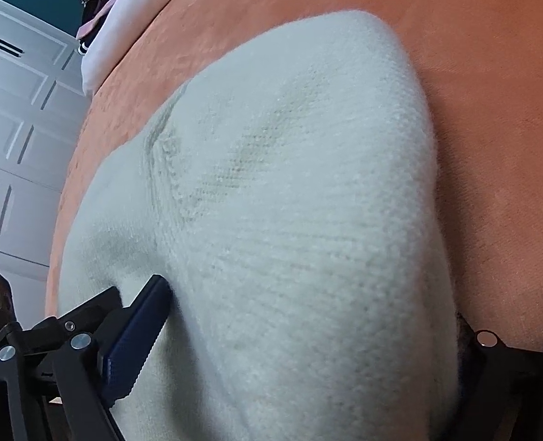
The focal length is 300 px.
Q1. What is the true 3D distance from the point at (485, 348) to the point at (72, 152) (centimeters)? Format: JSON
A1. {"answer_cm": 175.7}

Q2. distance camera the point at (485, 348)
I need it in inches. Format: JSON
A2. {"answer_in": 2.4}

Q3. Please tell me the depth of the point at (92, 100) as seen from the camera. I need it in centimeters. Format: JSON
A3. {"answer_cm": 92.0}

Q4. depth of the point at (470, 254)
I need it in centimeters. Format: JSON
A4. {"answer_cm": 7.8}

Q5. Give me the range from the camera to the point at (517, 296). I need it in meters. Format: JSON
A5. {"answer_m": 0.064}

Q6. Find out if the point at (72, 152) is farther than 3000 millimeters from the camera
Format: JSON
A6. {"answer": false}

